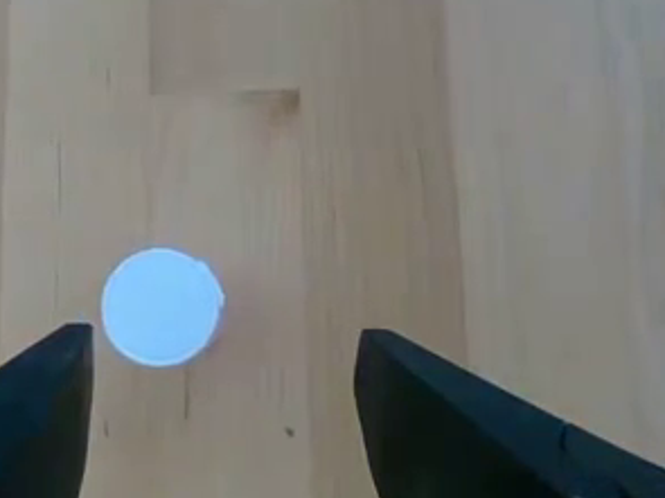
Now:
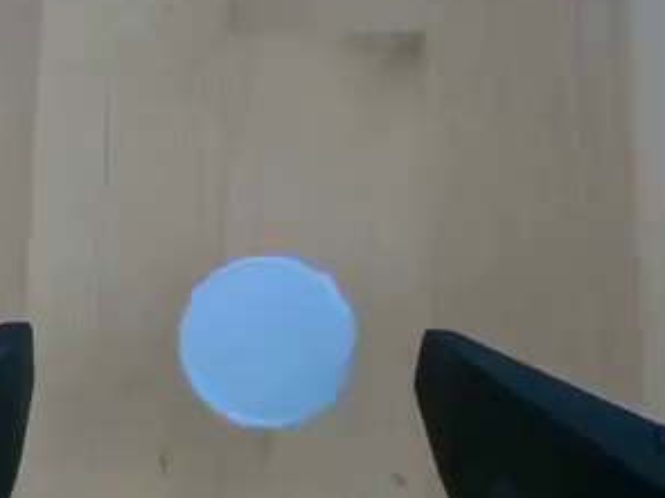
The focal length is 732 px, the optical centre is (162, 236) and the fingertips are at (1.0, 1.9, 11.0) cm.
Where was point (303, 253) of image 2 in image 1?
[212, 264]
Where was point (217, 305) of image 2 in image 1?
[144, 300]
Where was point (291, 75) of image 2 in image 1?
[201, 125]
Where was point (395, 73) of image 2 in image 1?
[279, 119]
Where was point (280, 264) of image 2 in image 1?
[193, 270]
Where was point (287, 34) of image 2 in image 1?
[197, 93]
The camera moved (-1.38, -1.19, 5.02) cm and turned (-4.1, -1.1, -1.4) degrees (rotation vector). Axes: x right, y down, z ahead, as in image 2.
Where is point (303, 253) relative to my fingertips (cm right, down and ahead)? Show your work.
Same point in image 1: (212, 264)
Lens distortion: small
Without the rotation = (212, 264) rotated by (4.1, 1.1, 1.4) degrees = (226, 213)
Parallax in x = 226 − 303 = -77 px
Pixels from centre = 226 − 162 = 64 px
Depth = (focal length × move right − pixels from centre × move ahead) ÷ parallax = (732 × (-1.38) − 64 × 5.02) ÷ (-77) = (-1010.16 − 321.28) ÷ (-77) = -1331.44 ÷ (-77) = 17.3 cm
Right of the camera = (x − centre x) × depth ÷ focal length = (303 − 162) × 17.3 ÷ 732 = 3.3 cm
Down from the camera = (y − centre y) × depth ÷ focal length = (253 − 236) × 17.3 ÷ 732 = 0.4 cm
Offset = (right, down, depth) − fingertips = (3.3, 0.4, 17.3) − (1.0, 1.9, 11.0) = (2.3, -1.5, 6.3) cm
Would closing now pinch that exact spot? no
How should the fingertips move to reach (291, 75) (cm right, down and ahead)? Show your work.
Same point in image 1: (201, 125)
Lens distortion: small
Without the rotation = (201, 125) rotated by (4.1, 1.1, 1.4) degrees = (219, 72)
Parallax in x = 219 − 291 = -72 px
Pixels from centre = 219 − 162 = 57 px
Depth = (focal length × move right − pixels from centre × move ahead) ÷ parallax = (732 × (-1.38) − 57 × 5.02) ÷ (-72) = (-1010.16 − 286.14) ÷ (-72) = -1296.3 ÷ (-72) = 18.0 cm
Right of the camera = (x − centre x) × depth ÷ focal length = (291 − 162) × 18.0 ÷ 732 = 3.2 cm
Down from the camera = (y − centre y) × depth ÷ focal length = (75 − 236) × 18.0 ÷ 732 = -4.0 cm
Offset = (right, down, depth) − fingertips = (3.2, -4.0, 18.0) − (1.0, 1.9, 11.0) = (2.2, -5.9, 7.0) cm
Would closing now pinch that exact spot? no
